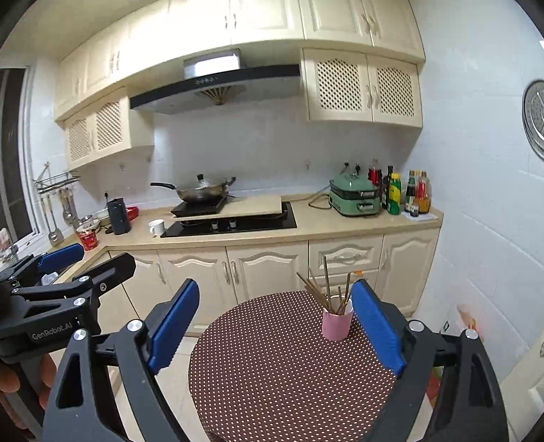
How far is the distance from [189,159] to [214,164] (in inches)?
7.70

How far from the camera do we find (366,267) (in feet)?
3.551

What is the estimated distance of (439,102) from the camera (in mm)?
805

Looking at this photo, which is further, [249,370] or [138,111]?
[138,111]

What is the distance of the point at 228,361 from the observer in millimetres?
482

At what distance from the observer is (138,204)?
5.170 ft

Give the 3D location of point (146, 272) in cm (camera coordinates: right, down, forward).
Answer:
(-74.3, 30.1, 111.2)

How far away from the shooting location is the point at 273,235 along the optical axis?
102.5 centimetres

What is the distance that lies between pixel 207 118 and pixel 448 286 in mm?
1870

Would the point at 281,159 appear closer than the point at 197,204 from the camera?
No

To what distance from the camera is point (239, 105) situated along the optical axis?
1321mm

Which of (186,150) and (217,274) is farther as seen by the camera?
(186,150)

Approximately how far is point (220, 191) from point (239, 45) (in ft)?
2.719

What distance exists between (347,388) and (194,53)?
146.0cm

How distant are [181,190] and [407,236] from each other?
1284 mm

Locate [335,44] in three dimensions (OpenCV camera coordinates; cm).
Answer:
(33.1, -93.2, 83.2)

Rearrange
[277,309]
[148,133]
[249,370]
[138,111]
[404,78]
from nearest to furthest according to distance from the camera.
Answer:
[249,370] → [277,309] → [404,78] → [138,111] → [148,133]

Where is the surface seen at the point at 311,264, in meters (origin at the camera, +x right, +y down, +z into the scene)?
(0.199, 0.221, 1.073)

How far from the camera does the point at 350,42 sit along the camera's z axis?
0.794m

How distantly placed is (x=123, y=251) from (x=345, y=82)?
1589 millimetres

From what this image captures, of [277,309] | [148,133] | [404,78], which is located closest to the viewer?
[277,309]

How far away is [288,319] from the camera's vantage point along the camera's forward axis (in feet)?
2.055

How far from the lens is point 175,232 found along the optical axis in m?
1.144
